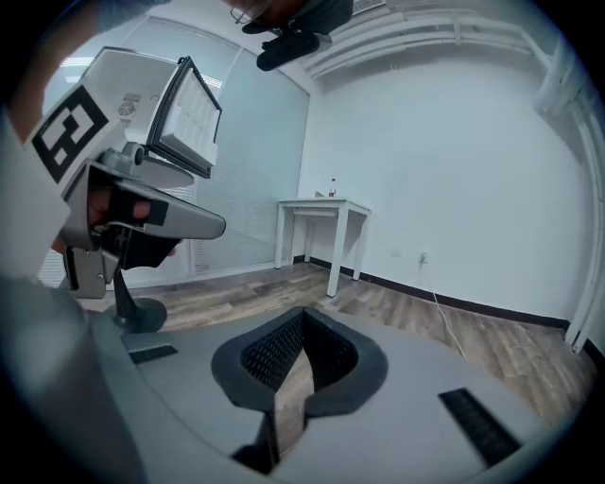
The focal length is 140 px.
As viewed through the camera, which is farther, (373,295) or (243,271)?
(243,271)

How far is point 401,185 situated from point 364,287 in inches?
41.39

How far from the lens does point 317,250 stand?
1.906 metres

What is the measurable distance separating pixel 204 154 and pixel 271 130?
3.435 feet

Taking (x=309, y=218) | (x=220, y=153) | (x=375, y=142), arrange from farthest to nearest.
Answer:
(x=309, y=218)
(x=375, y=142)
(x=220, y=153)

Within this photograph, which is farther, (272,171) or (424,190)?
(272,171)

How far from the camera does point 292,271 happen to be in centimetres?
156.3

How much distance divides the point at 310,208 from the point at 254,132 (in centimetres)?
93.0

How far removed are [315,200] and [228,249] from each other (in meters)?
0.891

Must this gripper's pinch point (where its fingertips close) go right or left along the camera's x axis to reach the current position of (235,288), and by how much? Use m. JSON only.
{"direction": "left", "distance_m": 0.529}

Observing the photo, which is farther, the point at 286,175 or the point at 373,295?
the point at 286,175

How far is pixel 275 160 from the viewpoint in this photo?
4.606 feet

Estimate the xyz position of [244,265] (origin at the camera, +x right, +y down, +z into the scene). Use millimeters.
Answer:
(-612, 295, 1355)

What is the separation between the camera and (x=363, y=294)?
1138mm

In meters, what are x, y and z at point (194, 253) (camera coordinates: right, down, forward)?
(-0.895, 0.145, 0.976)

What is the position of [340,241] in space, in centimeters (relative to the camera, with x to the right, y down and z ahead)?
(25.9, 4.1, 100.9)

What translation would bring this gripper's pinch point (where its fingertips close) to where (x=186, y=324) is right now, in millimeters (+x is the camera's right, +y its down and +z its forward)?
(-586, 393, 414)

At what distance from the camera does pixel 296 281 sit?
131.0cm

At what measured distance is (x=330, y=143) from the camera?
64.87 inches

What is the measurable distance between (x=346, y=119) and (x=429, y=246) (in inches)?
68.36

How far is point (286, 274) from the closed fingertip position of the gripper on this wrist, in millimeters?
1411

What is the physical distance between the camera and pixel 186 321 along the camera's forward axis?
0.538 meters

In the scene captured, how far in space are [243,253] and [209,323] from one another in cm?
80.5

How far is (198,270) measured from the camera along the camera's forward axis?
1.013 m

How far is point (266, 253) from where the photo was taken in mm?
1537

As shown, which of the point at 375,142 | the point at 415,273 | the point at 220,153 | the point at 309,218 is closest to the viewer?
the point at 220,153

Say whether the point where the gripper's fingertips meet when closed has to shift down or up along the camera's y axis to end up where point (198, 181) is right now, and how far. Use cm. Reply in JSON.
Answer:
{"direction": "up", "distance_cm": 47.7}
